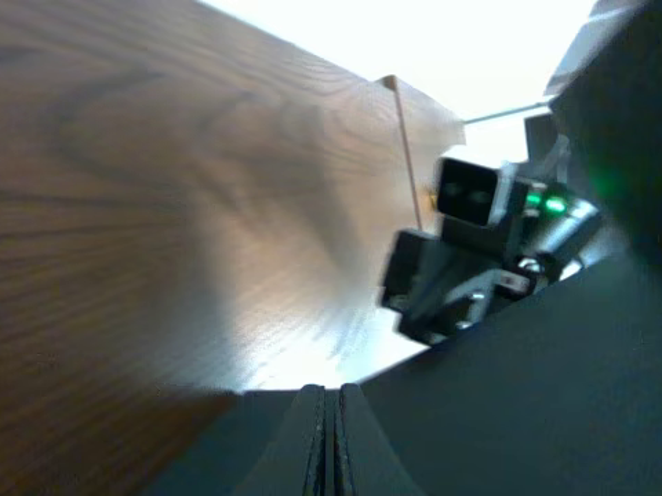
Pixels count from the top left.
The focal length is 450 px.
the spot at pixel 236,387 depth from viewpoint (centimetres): 32
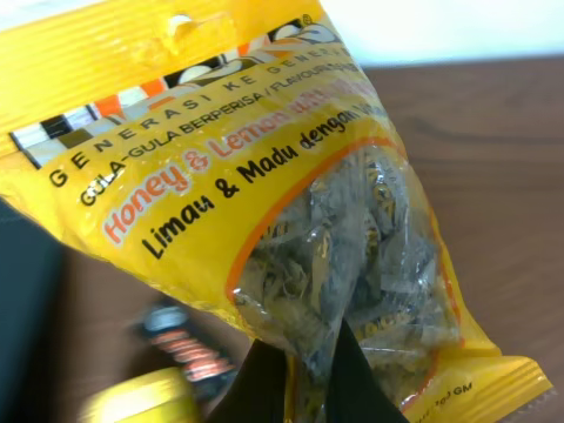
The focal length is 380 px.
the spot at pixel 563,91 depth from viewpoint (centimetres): 39
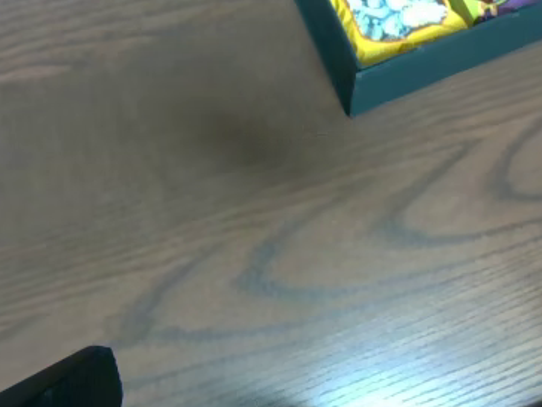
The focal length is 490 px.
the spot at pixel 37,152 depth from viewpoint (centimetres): 41
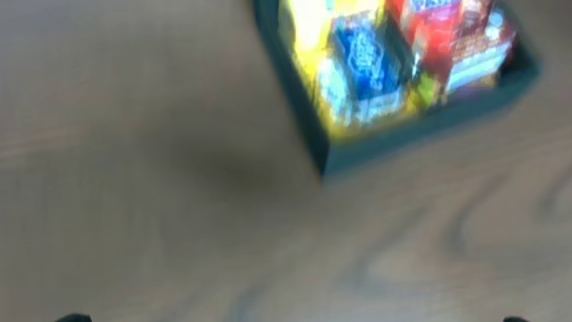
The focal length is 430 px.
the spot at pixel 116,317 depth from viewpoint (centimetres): 37
